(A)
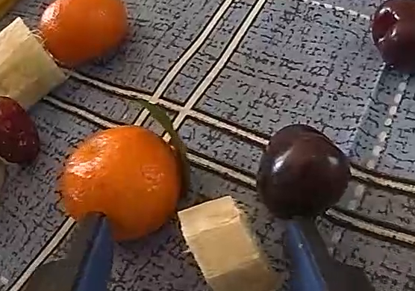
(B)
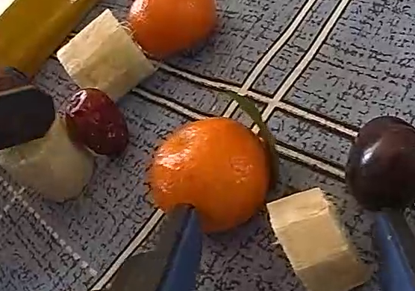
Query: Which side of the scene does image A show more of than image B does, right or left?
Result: Right.
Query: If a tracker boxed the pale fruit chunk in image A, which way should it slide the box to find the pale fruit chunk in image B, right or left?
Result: Right.
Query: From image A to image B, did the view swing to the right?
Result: No.
